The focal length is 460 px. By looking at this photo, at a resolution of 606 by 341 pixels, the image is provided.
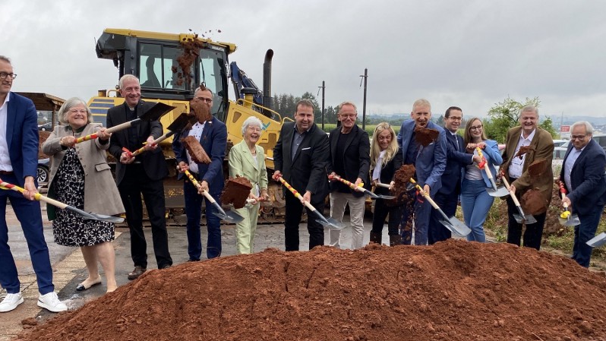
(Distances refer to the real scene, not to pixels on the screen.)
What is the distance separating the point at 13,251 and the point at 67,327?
342 centimetres

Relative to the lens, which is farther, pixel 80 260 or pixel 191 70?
pixel 191 70

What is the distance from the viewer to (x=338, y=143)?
490 cm

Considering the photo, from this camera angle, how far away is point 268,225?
312 inches

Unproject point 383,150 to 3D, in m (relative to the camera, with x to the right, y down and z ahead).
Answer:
(0.90, -0.22, 5.11)

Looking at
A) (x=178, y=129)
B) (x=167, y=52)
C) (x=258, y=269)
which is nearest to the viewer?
(x=258, y=269)

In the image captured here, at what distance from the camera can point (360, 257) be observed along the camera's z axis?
3.74 metres

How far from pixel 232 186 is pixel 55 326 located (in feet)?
5.72

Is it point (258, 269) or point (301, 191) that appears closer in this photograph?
point (258, 269)

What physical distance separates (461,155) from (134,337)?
3.59m

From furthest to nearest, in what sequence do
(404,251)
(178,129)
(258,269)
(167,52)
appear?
(167,52), (178,129), (404,251), (258,269)

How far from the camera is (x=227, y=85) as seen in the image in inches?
317

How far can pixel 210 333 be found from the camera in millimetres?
2845

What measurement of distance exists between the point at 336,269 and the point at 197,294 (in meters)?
1.01

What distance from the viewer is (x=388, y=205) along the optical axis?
5005 millimetres

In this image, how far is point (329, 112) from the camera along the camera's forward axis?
39.7m

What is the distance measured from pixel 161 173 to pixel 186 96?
3.38 meters

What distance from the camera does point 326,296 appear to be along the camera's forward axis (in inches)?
124

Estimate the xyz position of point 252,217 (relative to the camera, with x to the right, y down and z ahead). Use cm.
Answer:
(-50, 47, 463)

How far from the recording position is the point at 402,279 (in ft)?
11.2

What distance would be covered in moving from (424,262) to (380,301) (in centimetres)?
68

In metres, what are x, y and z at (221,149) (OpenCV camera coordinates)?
(-0.82, -0.21, 4.65)

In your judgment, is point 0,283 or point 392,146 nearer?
point 0,283
